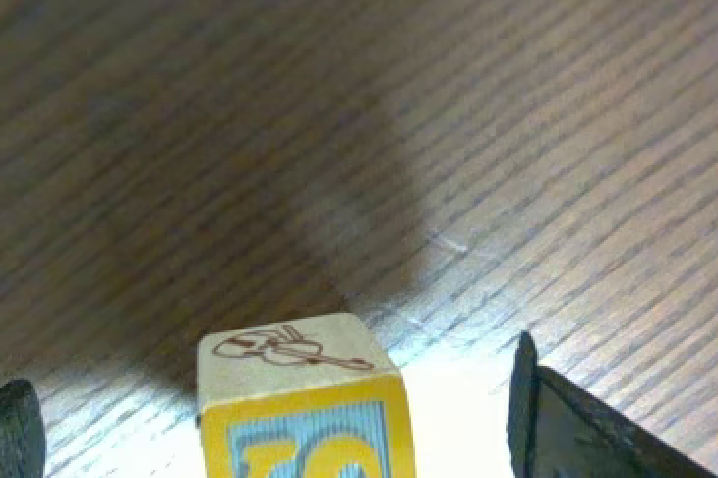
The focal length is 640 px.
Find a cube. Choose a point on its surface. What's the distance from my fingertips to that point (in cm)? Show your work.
Where the fingertips would meet: pixel (267, 436), depth ≈ 9.5 cm
Cube: pixel (307, 443), depth ≈ 8.5 cm
Ahead = object depth - fingertip depth = 8.5 - 9.5 = -1.0 cm
Right of the fingertips ≈ 0.5 cm
Down from the fingertips ≈ -0.3 cm
Total distance = sqrt(ahead^2 + right^2 + down^2) = sqrt((-1.0)^2 + 0.5^2 + (-0.3)^2) = 1.2 cm
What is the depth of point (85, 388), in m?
0.12
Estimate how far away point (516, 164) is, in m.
0.12
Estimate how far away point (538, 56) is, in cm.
12.0
